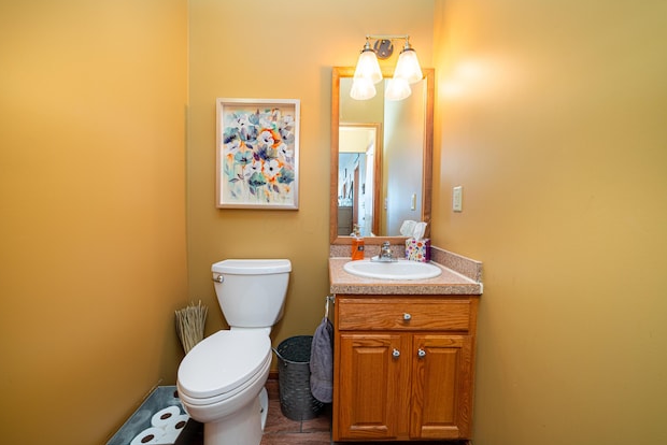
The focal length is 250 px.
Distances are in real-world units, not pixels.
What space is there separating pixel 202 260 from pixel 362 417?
4.02 feet

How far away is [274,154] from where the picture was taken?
5.01ft

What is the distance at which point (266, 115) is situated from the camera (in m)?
1.51

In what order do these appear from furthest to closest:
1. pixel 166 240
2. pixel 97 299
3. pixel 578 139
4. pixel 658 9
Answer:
pixel 166 240
pixel 97 299
pixel 578 139
pixel 658 9

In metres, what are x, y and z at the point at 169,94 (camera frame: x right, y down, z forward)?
(-0.90, -0.70, 1.34)

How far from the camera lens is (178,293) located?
4.79 feet

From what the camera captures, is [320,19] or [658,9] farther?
[320,19]

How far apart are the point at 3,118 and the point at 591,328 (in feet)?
5.31

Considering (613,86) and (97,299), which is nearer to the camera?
(613,86)

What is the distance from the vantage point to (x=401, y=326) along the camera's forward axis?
1.05 m

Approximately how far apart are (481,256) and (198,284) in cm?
159

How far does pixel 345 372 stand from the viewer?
3.46 feet

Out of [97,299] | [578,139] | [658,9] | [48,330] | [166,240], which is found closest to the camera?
[658,9]

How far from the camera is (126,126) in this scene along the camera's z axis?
41.8 inches

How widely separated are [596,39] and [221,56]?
1703 mm

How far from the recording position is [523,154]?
82 cm

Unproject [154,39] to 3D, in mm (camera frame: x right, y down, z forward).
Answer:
(-891, -911, 1220)

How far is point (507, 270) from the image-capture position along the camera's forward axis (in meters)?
0.89

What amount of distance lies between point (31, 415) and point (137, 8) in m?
1.60

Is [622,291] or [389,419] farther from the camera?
[389,419]

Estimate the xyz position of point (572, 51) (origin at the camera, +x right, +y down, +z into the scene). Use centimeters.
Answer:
(62, -45, 66)

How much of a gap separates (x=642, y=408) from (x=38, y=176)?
1.64 metres

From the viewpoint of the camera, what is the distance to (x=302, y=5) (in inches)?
59.6
